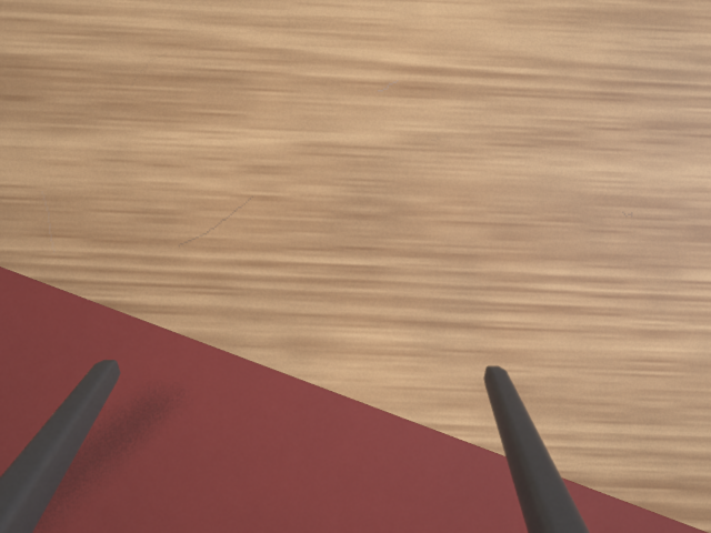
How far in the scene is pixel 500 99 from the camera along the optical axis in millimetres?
182

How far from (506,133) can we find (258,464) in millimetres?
152

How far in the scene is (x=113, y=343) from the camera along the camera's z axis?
175 millimetres

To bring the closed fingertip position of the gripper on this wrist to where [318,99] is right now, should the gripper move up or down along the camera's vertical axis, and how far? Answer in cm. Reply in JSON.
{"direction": "up", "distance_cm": 8.3}

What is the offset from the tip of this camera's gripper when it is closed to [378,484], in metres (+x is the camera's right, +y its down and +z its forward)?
(0.019, 0.058, 0.078)

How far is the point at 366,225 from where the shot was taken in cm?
18.0

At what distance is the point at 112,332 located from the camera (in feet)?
0.575

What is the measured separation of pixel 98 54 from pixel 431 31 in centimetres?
12.4

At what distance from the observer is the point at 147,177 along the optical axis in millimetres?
179

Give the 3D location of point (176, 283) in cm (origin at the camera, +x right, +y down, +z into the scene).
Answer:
(-6.6, 0.6, 17.8)

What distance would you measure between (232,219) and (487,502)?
139 mm

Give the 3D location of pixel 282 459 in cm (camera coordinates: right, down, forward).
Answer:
(-2.6, 7.0, 17.5)

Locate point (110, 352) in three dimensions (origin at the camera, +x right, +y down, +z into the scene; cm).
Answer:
(-8.9, 3.1, 17.5)

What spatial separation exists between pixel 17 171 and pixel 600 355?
22.6 cm

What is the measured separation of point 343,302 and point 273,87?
0.084 metres

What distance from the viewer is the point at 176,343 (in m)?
0.176

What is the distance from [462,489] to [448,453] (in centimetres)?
1.4

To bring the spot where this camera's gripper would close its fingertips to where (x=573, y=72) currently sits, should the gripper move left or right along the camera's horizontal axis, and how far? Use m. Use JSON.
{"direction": "right", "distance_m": 0.093}

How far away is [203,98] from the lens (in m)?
0.180

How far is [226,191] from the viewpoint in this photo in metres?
0.179

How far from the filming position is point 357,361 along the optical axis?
17.8 cm

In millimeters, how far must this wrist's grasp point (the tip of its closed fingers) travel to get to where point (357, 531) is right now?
108
